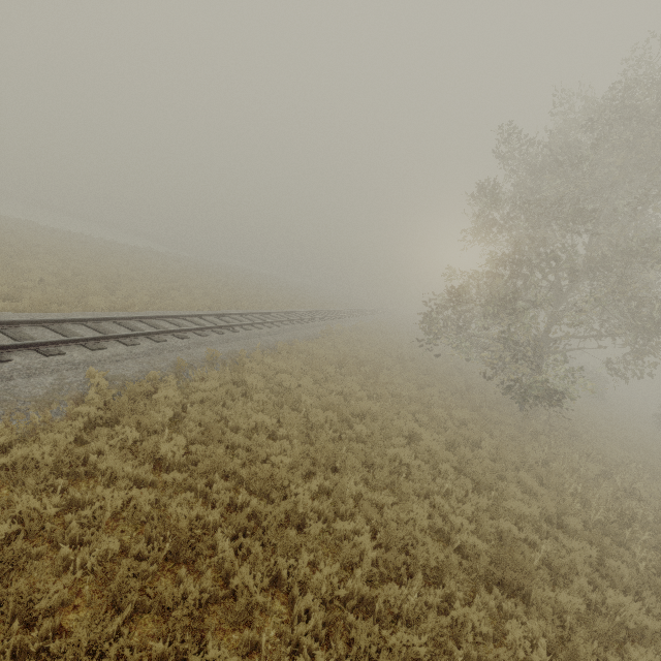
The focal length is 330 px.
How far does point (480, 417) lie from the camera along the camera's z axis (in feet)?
44.8

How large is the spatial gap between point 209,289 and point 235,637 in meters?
23.2

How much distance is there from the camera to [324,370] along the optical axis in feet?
47.9

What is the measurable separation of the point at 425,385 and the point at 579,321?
732 cm

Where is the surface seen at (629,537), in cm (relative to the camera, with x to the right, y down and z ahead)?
(772, 535, 853)

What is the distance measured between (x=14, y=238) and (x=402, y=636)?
2996cm

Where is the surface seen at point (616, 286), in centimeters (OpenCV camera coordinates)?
(1145, -176, 1325)

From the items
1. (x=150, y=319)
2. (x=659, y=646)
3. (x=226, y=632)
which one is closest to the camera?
(x=226, y=632)

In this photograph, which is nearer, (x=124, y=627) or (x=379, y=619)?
(x=124, y=627)

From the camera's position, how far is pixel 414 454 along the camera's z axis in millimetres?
9836

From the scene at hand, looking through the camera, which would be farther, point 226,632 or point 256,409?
point 256,409

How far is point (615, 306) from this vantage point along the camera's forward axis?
1581cm

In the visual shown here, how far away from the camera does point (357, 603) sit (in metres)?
4.98

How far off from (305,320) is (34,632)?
2057cm

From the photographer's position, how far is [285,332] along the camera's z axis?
62.2 feet

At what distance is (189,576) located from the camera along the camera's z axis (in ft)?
14.3

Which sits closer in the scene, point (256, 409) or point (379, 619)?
point (379, 619)

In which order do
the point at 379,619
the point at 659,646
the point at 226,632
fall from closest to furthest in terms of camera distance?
the point at 226,632, the point at 379,619, the point at 659,646

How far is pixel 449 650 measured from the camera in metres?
4.60

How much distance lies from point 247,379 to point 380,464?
482 centimetres

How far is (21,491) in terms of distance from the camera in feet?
15.9
